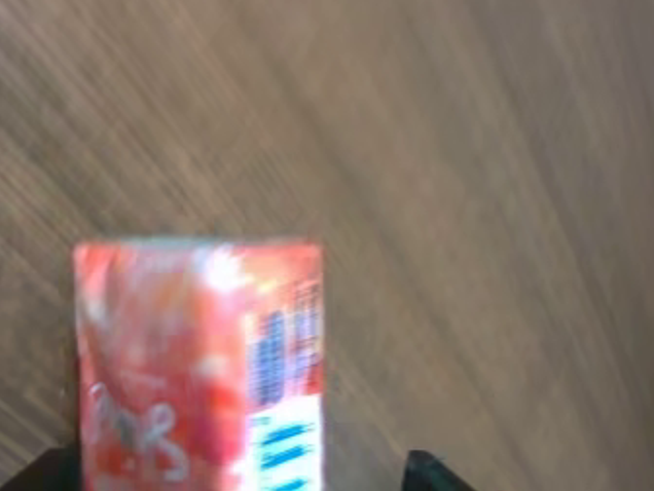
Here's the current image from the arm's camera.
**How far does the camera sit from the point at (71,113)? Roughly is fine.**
~0.13 meters.

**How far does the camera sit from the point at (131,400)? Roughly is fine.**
~0.11 meters.

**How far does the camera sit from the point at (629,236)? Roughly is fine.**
~0.38 meters.

